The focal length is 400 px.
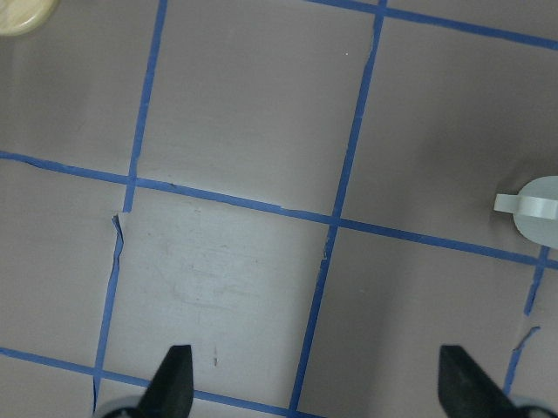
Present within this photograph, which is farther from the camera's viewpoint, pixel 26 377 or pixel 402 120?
pixel 26 377

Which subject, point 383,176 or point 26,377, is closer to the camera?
point 383,176

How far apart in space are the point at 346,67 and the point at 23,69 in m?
0.37

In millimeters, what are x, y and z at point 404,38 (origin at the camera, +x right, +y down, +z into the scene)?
(135, -190, 445)

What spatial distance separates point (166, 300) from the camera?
479mm

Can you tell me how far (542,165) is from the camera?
0.45 meters

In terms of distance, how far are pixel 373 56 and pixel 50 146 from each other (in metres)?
0.38

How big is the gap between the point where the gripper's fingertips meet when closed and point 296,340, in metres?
0.33

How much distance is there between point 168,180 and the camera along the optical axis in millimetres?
467

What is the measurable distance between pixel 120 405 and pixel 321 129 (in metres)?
0.41

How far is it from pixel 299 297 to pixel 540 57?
377mm

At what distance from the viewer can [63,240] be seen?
47.8cm

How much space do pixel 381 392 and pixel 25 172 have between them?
1.615ft

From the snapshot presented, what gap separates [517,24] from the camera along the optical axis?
17.29 inches

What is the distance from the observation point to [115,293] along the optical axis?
0.48 metres

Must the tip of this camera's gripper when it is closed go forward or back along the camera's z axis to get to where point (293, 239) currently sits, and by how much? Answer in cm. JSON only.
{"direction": "forward", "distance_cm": 30.7}

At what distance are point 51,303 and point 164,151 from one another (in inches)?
9.04

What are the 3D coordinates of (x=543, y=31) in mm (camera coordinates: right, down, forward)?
(286, -196, 439)

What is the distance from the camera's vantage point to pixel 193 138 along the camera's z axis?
1.516 ft

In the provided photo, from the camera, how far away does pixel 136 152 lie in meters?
0.47

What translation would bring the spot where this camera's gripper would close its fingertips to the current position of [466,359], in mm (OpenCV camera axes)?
(48, -9, -29)

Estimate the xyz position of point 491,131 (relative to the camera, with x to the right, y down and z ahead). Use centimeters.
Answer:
(23.4, -8.8, 44.9)

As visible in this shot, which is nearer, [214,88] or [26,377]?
[214,88]

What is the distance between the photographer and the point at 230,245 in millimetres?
470

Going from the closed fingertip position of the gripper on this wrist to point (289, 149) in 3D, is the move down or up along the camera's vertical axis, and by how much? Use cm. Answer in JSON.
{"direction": "up", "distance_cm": 12.7}
